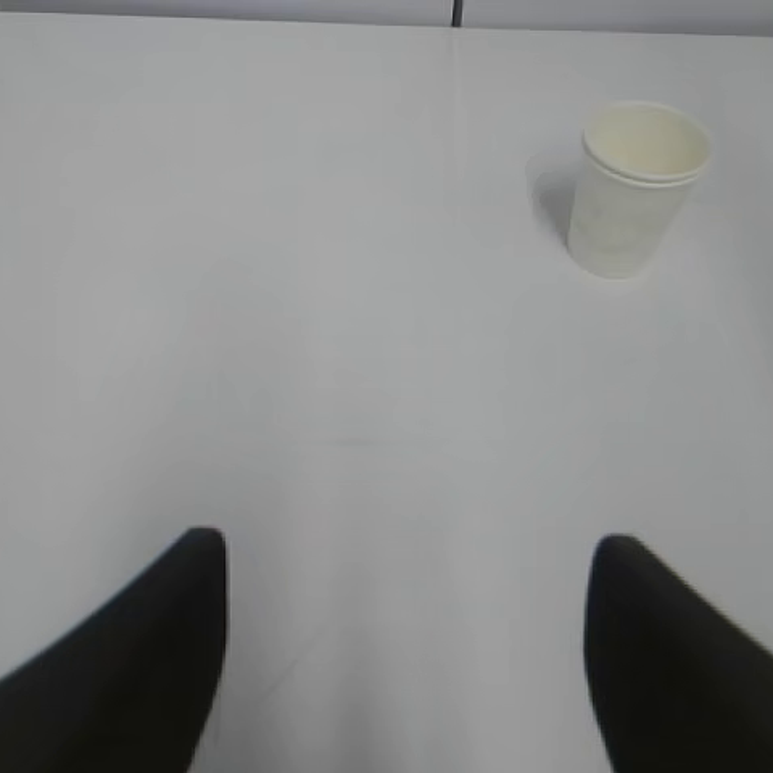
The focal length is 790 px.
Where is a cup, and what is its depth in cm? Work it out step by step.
Pixel: (646, 148)
Edges: (586, 161), (675, 215)
Span in the image = √((675 - 586)² + (215 - 161)²) = 104 px
Physical span ≈ 5.9 cm
Distance = focal length × physical span / span in the image = 790 × 5.9 / 104 = 44.8 cm
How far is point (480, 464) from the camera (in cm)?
40.1
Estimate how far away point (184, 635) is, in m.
0.097
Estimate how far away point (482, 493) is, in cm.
39.1
